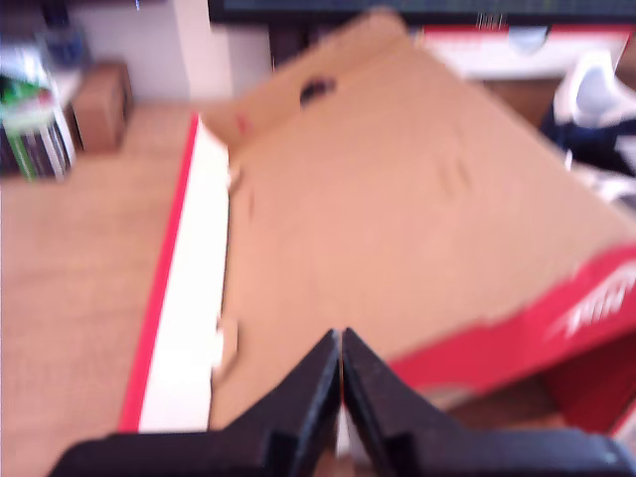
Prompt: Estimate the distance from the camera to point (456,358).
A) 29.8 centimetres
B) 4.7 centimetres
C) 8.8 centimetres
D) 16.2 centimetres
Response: D

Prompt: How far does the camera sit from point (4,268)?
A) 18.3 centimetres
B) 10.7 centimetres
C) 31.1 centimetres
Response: C

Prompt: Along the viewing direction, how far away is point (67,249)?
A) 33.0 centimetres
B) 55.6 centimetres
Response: A

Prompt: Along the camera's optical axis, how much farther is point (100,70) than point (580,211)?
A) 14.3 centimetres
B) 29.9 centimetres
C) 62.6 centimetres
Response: B

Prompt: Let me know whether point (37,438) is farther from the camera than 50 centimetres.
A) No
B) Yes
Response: A

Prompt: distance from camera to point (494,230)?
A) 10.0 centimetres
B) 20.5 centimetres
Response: B

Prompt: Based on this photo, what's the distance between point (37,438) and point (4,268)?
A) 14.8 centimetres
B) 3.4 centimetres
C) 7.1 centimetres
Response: A

